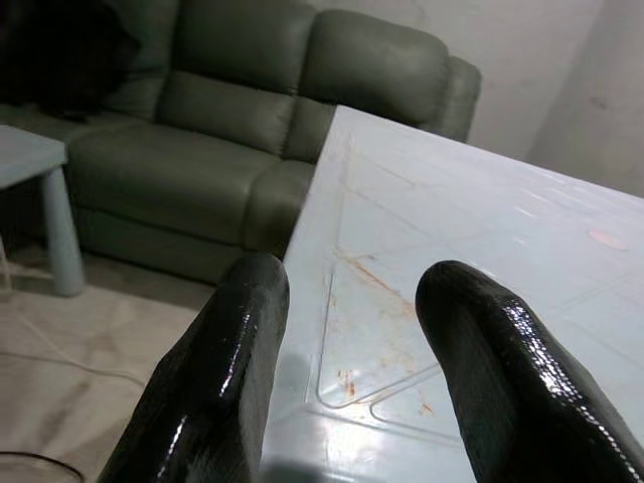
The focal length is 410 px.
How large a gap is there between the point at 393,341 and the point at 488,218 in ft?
0.968

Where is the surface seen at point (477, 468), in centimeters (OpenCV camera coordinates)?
(2.7, 4.1, 7.3)

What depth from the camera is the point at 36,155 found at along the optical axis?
0.876m

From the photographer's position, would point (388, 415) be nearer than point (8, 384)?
Yes

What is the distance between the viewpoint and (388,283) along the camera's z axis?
0.293 meters

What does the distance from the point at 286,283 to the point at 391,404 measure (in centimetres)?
12.5

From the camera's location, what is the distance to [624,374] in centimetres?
26.9

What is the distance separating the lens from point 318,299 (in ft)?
0.834

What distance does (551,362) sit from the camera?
6.3 centimetres

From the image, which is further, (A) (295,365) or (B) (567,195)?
(B) (567,195)

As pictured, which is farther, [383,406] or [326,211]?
[326,211]

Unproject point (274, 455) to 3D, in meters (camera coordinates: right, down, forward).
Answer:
(-0.020, 0.082, 0.156)

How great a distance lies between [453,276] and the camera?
0.091 metres

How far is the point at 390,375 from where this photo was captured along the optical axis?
213 millimetres

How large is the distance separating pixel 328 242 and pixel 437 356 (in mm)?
230

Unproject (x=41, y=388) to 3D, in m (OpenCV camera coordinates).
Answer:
(-0.605, 0.315, 0.865)

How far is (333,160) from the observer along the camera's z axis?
52.0 centimetres

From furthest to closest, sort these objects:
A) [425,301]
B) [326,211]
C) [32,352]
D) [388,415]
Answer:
[32,352]
[326,211]
[388,415]
[425,301]

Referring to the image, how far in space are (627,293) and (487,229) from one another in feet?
0.461

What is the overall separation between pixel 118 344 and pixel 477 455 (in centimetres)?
108.4

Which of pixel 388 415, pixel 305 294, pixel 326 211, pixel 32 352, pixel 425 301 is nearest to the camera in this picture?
pixel 425 301

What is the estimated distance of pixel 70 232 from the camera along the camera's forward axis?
104.5 cm

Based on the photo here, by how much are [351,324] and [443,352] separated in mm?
153
